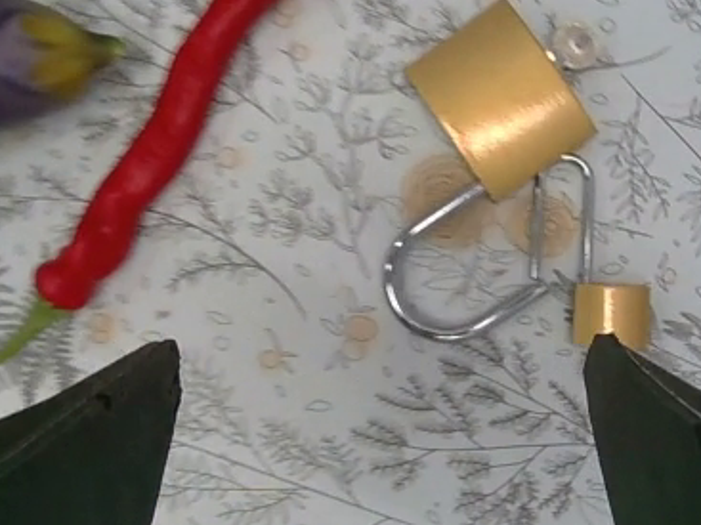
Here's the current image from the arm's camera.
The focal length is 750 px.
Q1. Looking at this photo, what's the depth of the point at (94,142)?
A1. around 13 inches

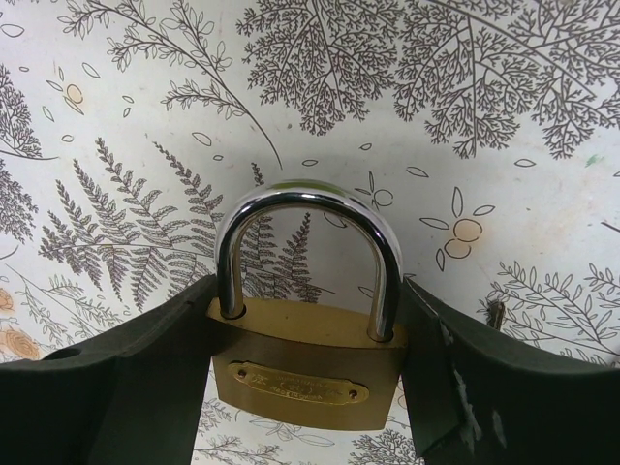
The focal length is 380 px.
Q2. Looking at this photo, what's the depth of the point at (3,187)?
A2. around 8 inches

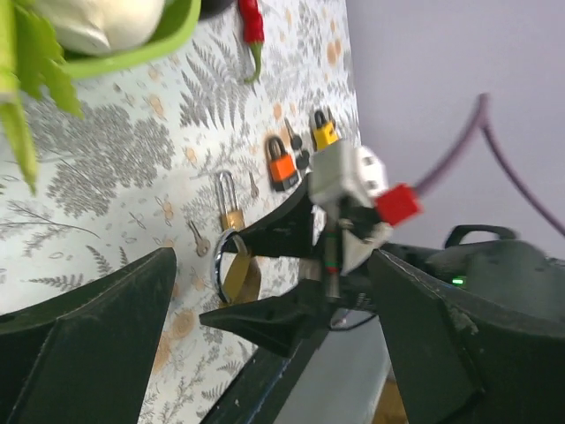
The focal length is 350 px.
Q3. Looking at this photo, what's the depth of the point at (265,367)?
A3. around 19 inches

